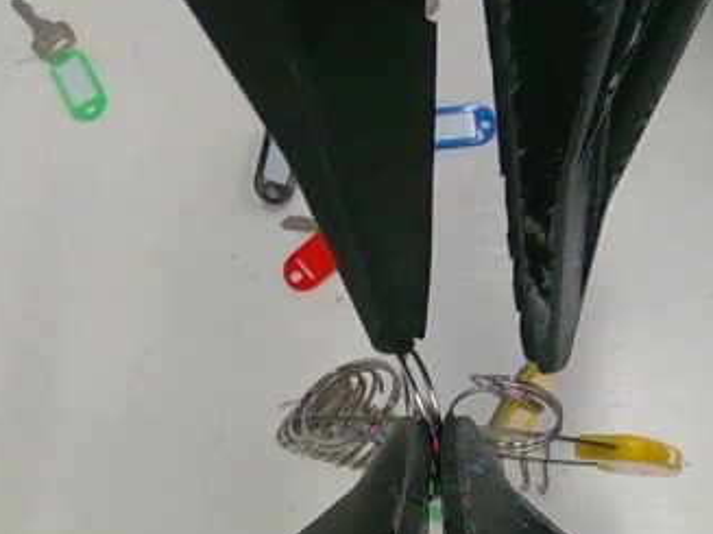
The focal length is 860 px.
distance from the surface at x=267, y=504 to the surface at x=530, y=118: 13.6 in
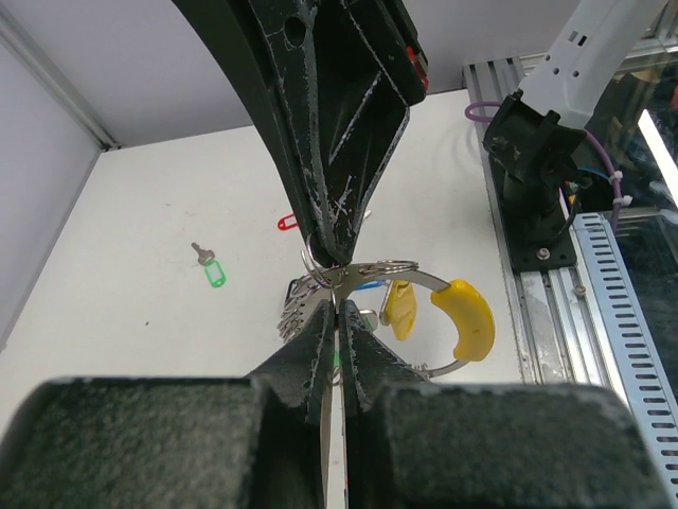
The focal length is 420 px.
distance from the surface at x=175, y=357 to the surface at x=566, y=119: 20.1 in
